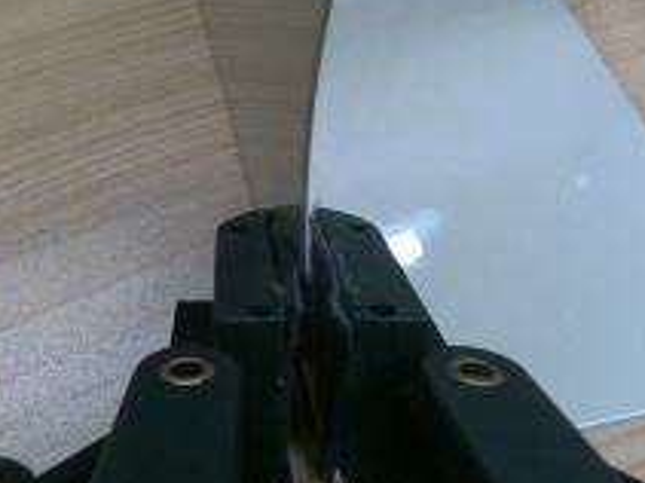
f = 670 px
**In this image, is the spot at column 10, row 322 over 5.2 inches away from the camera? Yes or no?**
no

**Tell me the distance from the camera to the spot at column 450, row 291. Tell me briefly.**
Somewhere near 4.8 inches.

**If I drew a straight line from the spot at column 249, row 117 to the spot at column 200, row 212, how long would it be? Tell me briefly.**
Just about 1.1 inches.

